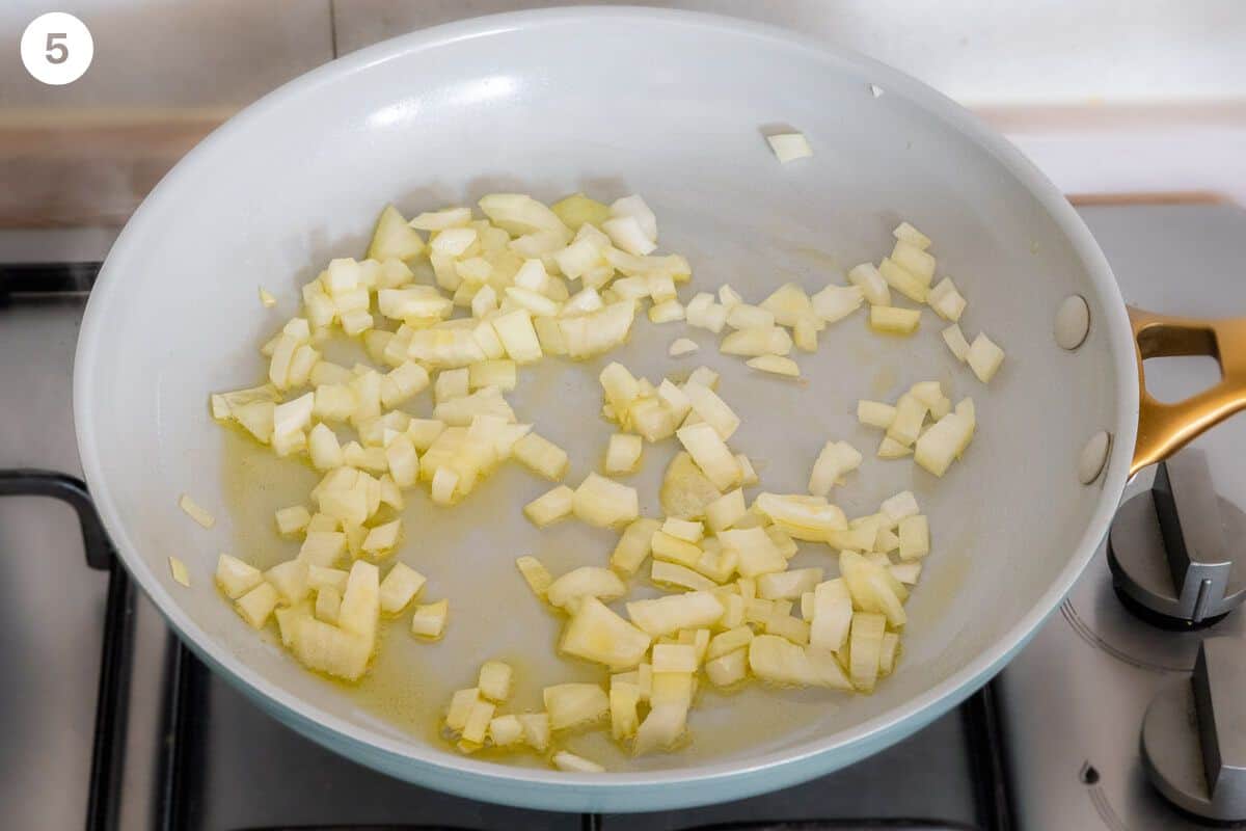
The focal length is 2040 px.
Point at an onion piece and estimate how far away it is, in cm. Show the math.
Location: (675, 612)
Edge pixels: (628, 616), (723, 607)
Apparent span = √((723 - 628)² + (616 - 607)²) = 95 px
Actual span ≈ 2.5 cm
Distance from the camera = focal length · actual span / apparent span = 2040 · 2.5 / 95 = 53.7 cm
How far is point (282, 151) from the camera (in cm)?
61.4
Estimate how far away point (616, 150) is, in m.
0.645
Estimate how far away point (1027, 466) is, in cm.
56.7
